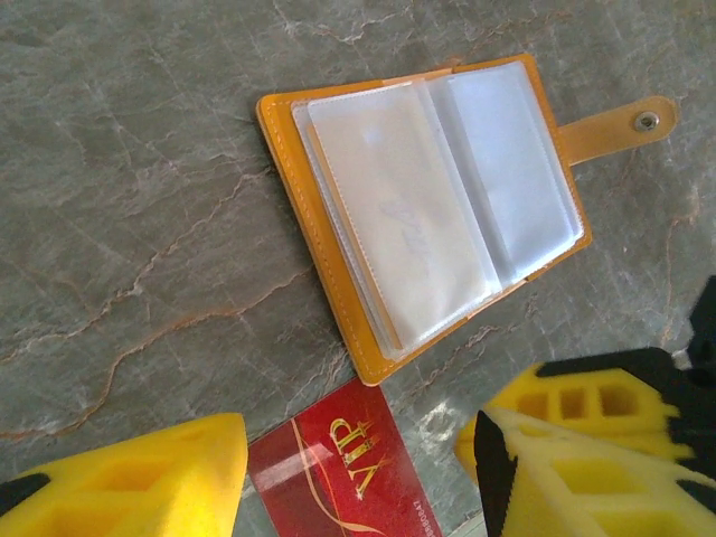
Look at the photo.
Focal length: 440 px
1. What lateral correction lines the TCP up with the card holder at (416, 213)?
Right by 1 in
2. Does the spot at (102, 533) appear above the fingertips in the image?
No
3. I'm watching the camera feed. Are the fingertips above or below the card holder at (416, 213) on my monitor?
Below
